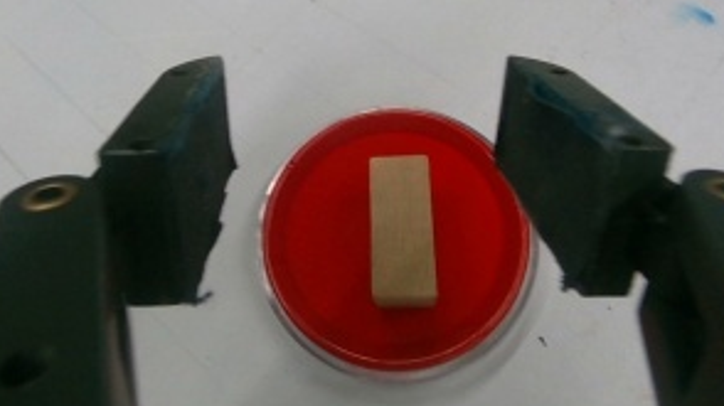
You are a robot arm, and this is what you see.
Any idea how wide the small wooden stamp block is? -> 0.6 inches.
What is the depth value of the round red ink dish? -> 6.0 inches.
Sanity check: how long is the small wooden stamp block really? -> 1.4 inches.
